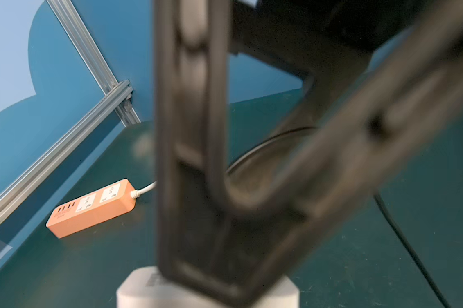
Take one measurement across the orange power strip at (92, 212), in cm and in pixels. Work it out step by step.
Actual size ≈ 5.0 cm
Edge pixels: (85, 195), (97, 224)
Size in pixels = sqrt((97 - 85)^2 + (224 - 195)^2) = 31 px
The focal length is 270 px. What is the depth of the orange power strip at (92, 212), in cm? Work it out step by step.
Depth = focal length * actual size / size in pixels = 270 * 5.0 / 31 = 43.5 cm
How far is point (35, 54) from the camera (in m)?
0.57
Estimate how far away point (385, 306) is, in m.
0.21
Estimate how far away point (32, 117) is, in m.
0.56
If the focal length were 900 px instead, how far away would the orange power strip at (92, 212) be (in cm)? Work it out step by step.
Depth = focal length * actual size / size in pixels = 900 * 5.0 / 31 = 145.2 cm
